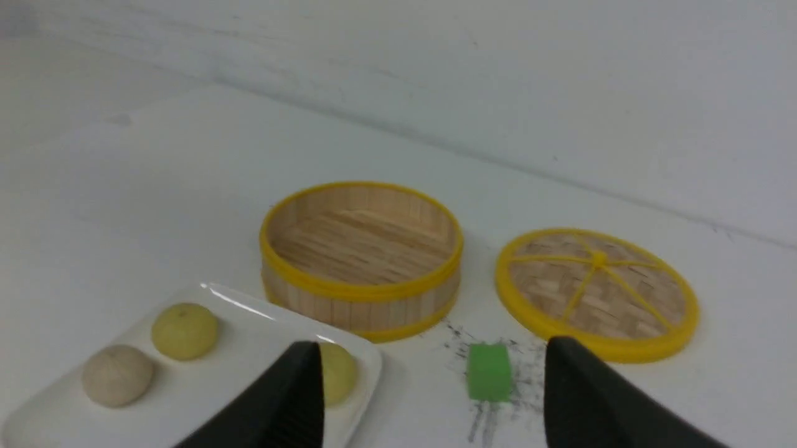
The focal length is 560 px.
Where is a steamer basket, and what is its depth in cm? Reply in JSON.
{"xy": [361, 238], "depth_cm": 67.1}
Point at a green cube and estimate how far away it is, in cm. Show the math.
Position in the image: (490, 384)
Edge pixels: (490, 345), (490, 401)
Size in pixels = 401 - 345 = 56 px
Actual size ≈ 4.9 cm
Depth = focal length * actual size / size in pixels = 560 * 4.9 / 56 = 49.0 cm
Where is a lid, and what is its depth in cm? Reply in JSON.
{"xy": [588, 288], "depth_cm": 60.5}
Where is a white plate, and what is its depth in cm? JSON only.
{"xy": [59, 420], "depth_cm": 45.6}
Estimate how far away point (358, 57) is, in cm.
99.3
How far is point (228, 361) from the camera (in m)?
0.521
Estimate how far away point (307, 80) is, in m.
1.076
